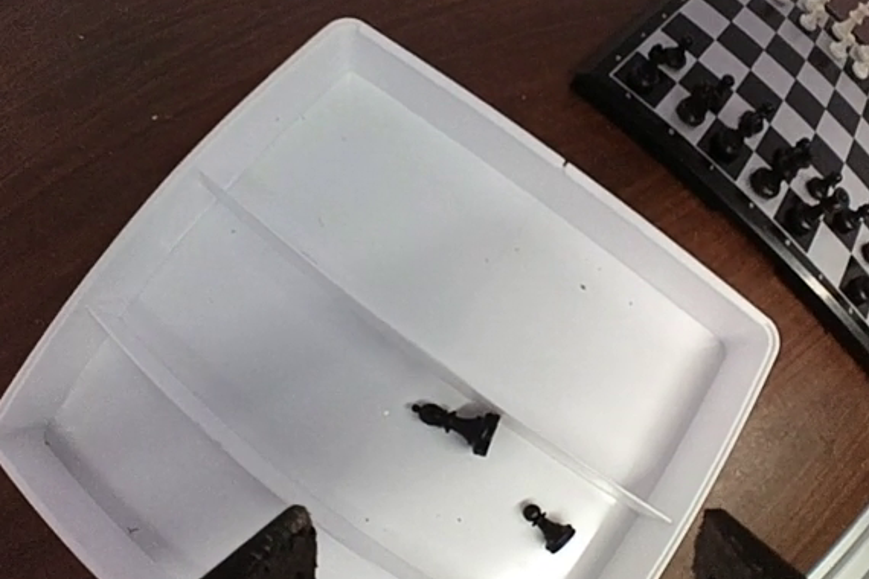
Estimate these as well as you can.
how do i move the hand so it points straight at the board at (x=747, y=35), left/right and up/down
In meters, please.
0.17m right; 0.12m up.
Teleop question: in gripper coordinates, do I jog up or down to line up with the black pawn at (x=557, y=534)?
Down.
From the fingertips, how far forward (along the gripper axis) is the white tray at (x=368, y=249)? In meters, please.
About 0.16m.
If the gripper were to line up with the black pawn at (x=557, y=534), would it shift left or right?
Right.
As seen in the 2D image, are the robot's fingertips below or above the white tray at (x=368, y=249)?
Below.
